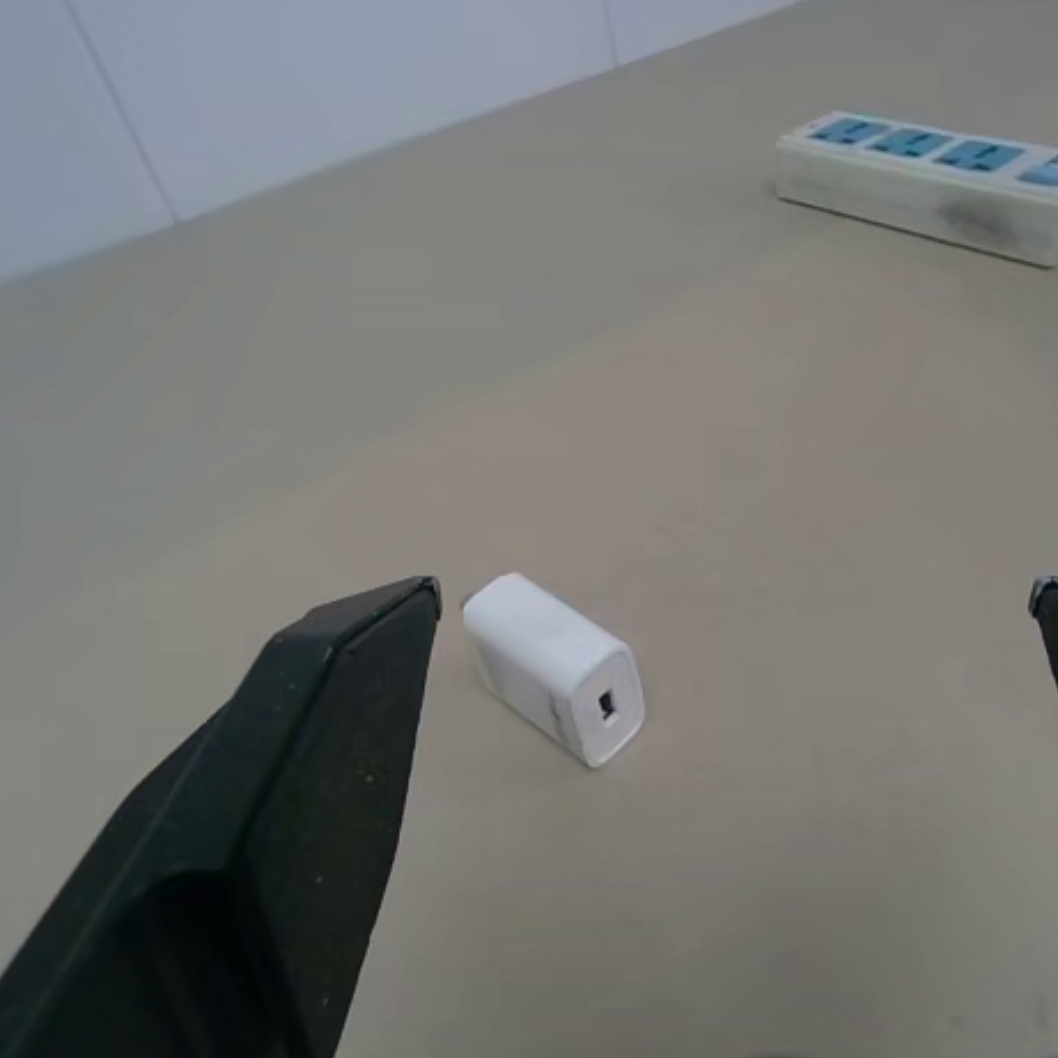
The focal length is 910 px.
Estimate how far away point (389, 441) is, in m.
0.359
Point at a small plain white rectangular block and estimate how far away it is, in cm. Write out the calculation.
Location: (554, 671)
Opposite edges: (469, 599), (636, 729)
Apparent size = √((636 - 469)² + (729 - 599)²) = 212 px
Physical size ≈ 5.4 cm
Distance from the camera = focal length · physical size / apparent size = 910 · 5.4 / 212 = 23.2 cm
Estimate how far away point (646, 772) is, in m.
0.231
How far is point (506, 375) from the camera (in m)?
0.384
